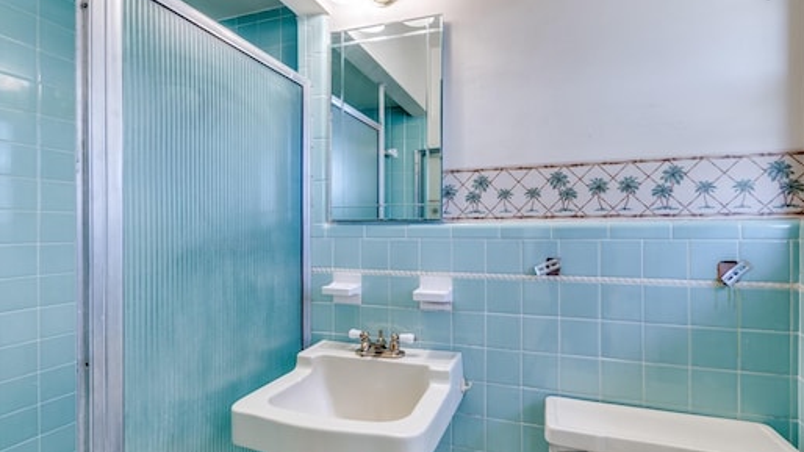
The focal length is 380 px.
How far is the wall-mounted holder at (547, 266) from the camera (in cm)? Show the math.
Edge pixels: (534, 267), (561, 267)
Real size ≈ 8.2 cm
Size in the image = 561 - 534 = 27 px
Distance from the camera = focal length · real size / size in the image = 380 · 8.2 / 27 = 115.4 cm
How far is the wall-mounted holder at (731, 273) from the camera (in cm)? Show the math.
Edge pixels: (716, 269), (749, 269)
Real size ≈ 8.8 cm
Size in the image = 749 - 716 = 33 px
Distance from the camera = focal length · real size / size in the image = 380 · 8.8 / 33 = 101.3 cm
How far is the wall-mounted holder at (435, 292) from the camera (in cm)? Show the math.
Edge pixels: (412, 292), (452, 292)
Real size ≈ 13.1 cm
Size in the image = 452 - 412 = 40 px
Distance from the camera = focal length · real size / size in the image = 380 · 13.1 / 40 = 124.5 cm
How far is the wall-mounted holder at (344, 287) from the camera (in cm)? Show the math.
Edge pixels: (321, 287), (362, 287)
Real size ≈ 14.3 cm
Size in the image = 362 - 321 = 41 px
Distance from the camera = focal length · real size / size in the image = 380 · 14.3 / 41 = 132.5 cm
